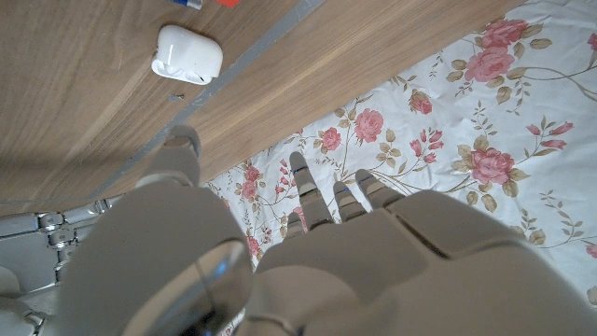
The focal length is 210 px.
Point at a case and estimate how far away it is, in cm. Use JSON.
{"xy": [187, 54], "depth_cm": 19.8}
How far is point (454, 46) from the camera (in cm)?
37.2
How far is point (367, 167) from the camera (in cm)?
45.2
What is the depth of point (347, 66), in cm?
33.6
